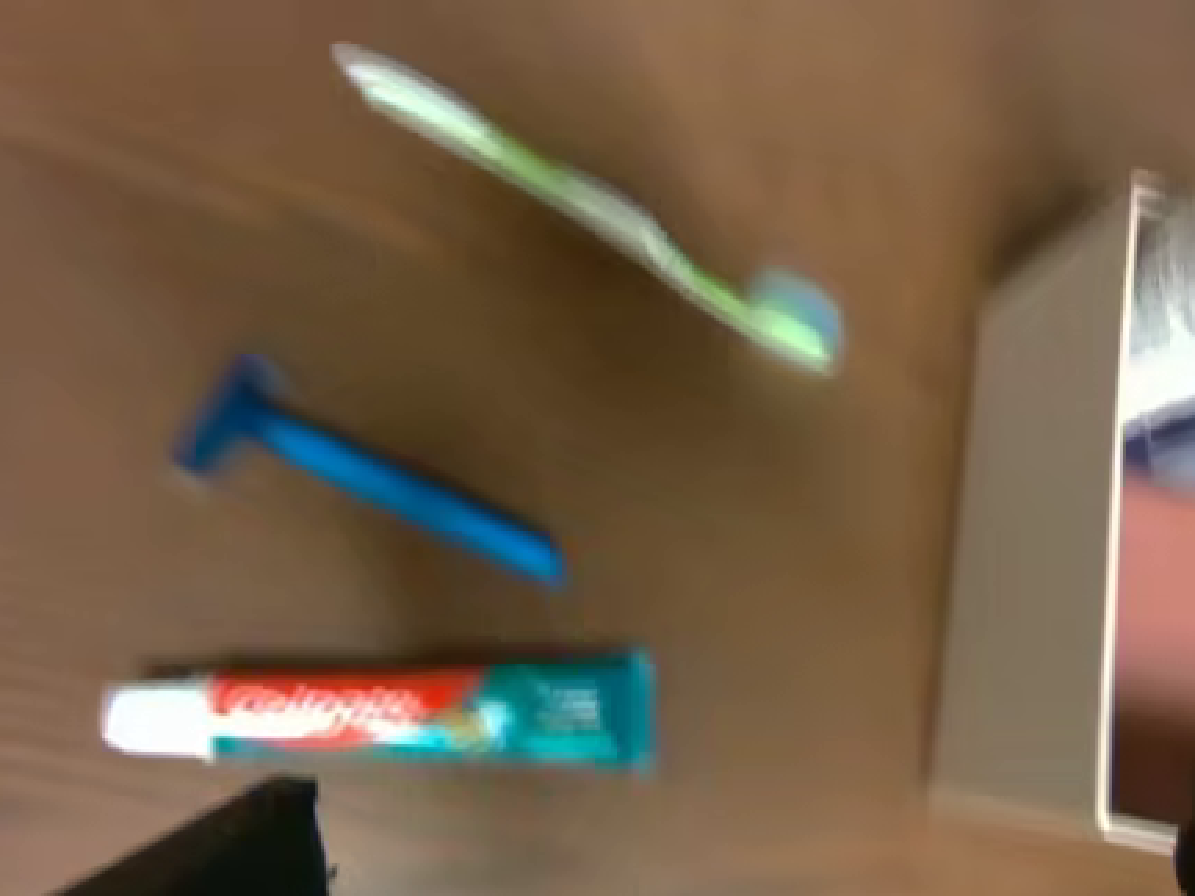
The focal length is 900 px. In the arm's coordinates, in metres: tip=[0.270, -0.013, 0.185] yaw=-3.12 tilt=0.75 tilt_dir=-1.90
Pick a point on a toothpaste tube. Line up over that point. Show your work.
Toothpaste tube: at (565, 709)
Where the gripper would land: (535, 753)
Gap right in the picture ~ 0.008 m
Gap up in the picture ~ 0.013 m
Picture right, in the arm's axes = (cos(yaw), sin(yaw)) = (cos(-3.12), sin(-3.12)) = (-1.000, -0.022)
Picture up, in the arm's axes = (-sin(yaw), cos(yaw)) = (0.022, -1.000)
Move = gap right * picture right + gap up * picture up = 0.008 * (-1.000, -0.022) + 0.013 * (0.022, -1.000) = (-0.008, -0.013) m
New position = tip + move = (0.270, -0.013) + (-0.008, -0.013) = (0.262, -0.026) m
Length of the move = sqrt((-0.008)**2 + (-0.013)**2) = 0.015 m
Lined up to begin with (within 0.02 m)? 0.015 < 0.02, so yes
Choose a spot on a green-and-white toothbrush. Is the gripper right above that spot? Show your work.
Green-and-white toothbrush: at (786, 313)
Where the gripper would land: (535, 753)
Gap right in the picture ~ 0.076 m
Gap up in the picture ~ 0.149 m
Picture right, in the arm's axes = (cos(yaw), sin(yaw)) = (cos(-3.12), sin(-3.12)) = (-1.000, -0.022)
Picture up, in the arm's axes = (-sin(yaw), cos(yaw)) = (0.022, -1.000)
Move = gap right * picture right + gap up * picture up = 0.076 * (-1.000, -0.022) + 0.149 * (0.022, -1.000) = (-0.073, -0.151) m
New position = tip + move = (0.270, -0.013) + (-0.073, -0.151) = (0.197, -0.164) m
Length of the move = sqrt((-0.073)**2 + (-0.151)**2) = 0.168 m
Lined up (within 0.02 m)? 0.168 >= 0.02, so no
